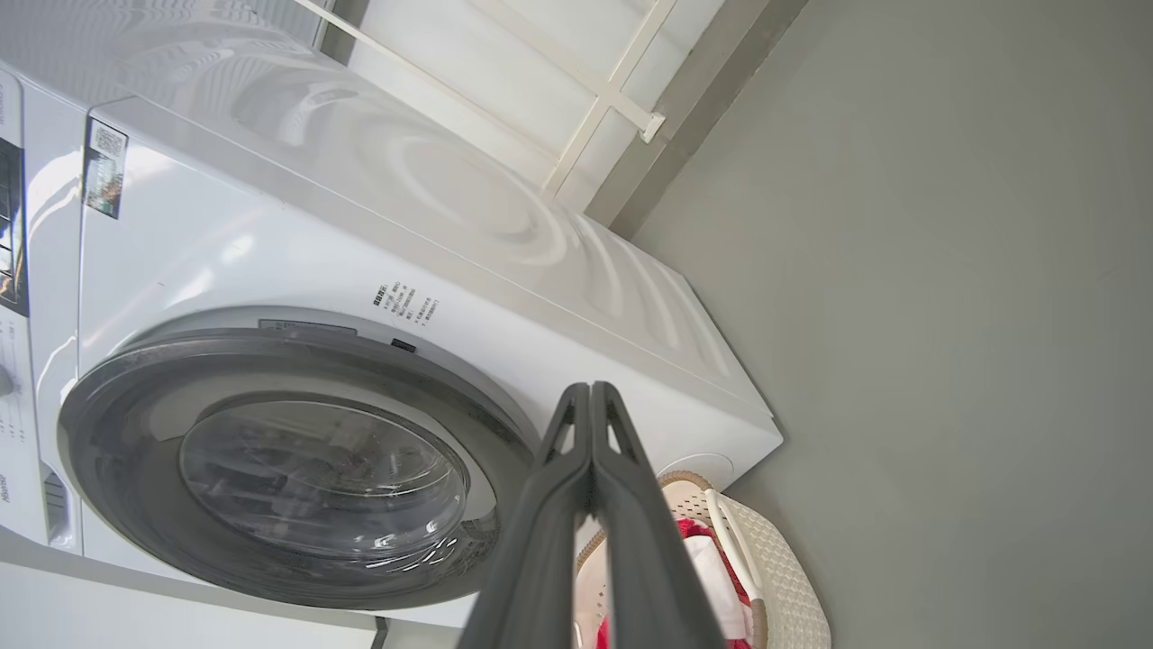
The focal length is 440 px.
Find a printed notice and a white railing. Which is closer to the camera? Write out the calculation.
Printed notice: at (402, 298), depth ≈ 38.1 cm
White railing: at (602, 86), depth ≈ 106.7 cm
Comparison: 38.1 < 106.7
Closer: printed notice
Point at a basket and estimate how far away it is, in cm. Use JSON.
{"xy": [790, 625], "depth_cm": 35.1}
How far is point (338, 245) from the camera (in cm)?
35.1
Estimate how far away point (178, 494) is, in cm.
48.3
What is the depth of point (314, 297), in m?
0.377
